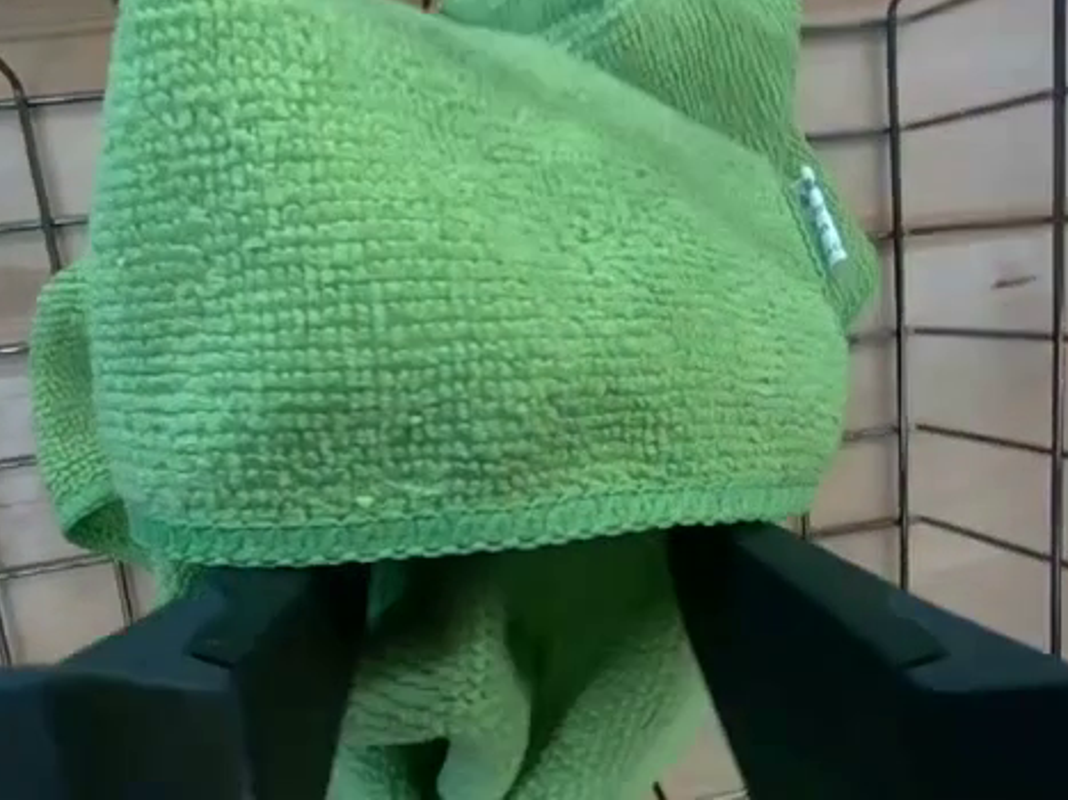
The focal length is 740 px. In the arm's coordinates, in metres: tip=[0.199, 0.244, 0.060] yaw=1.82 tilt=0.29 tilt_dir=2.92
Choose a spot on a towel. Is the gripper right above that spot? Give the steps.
Towel: at (440, 346)
Spot straight below the gripper: (530, 524)
Offset right in the picture ≈ -0.017 m
Offset up in the picture ≈ 0.027 m
Picture right, in the arm's axes = (cos(yaw), sin(yaw)) = (cos(1.82), sin(1.82)) = (-0.247, 0.969)
Picture up, in the arm's axes = (-sin(yaw), cos(yaw)) = (-0.969, -0.247)
Move = offset right × picture right + offset up × picture up = -0.017 × (-0.247, 0.969) + 0.027 × (-0.969, -0.247) = (-0.022, -0.023) m
Goal = tip + move = (0.199, 0.244) + (-0.022, -0.023) = (0.177, 0.221) m
Distance to move = √((-0.022)² + (-0.023)²) = 0.032 m
Lined up (within 0.02 m)? 0.032 ≥ 0.02, so no
